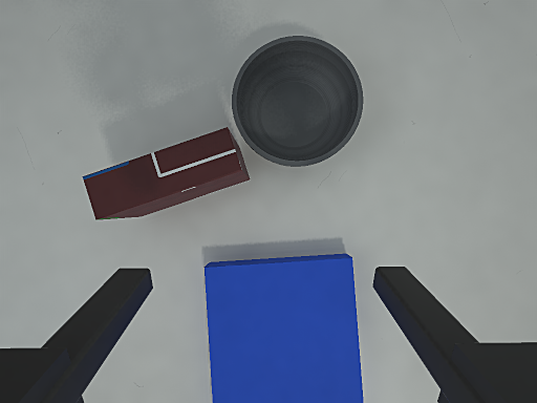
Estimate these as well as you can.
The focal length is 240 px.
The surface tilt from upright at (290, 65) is 45°.
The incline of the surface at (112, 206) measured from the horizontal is 1°.
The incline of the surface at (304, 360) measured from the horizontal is 0°.
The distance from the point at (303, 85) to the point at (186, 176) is 12cm.
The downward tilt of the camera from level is 88°.
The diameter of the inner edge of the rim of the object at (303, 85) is 8cm.
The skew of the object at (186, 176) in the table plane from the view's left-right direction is 19°.
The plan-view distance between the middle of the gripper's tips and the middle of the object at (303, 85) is 10cm.
